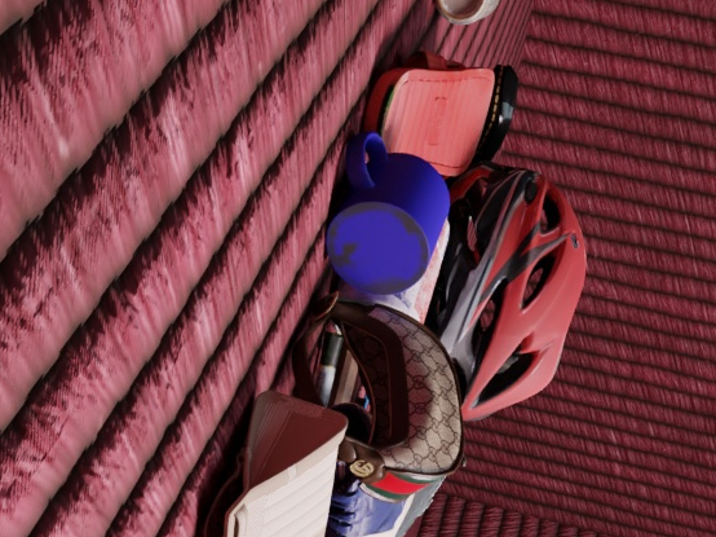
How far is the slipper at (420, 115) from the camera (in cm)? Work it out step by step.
Opposite edges: (370, 92), (483, 130)
True size parallel to the image plane ≈ 10.3 cm
Size in the image = sqrt((483 - 370)^2 + (130 - 92)^2) = 119 px
Focal length ≈ 1190 px
Distance = focal length * true size / size in the image = 1190 * 10.3 / 119 = 103.0 cm
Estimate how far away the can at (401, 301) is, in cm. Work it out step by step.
Opposite edges: (448, 221), (417, 321)
True size parallel to the image plane ≈ 8.9 cm
Size in the image = sqrt((448 - 417)^2 + (321 - 221)^2) = 105 px
Distance = focal length * true size / size in the image = 1190 * 8.9 / 105 = 100.9 cm
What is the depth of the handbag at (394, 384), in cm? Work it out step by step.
Opposite edges: (379, 305), (379, 495)
True size parallel to the image plane ≈ 14.1 cm
Size in the image = 495 - 305 = 190 px
Distance = focal length * true size / size in the image = 1190 * 14.1 / 190 = 88.3 cm
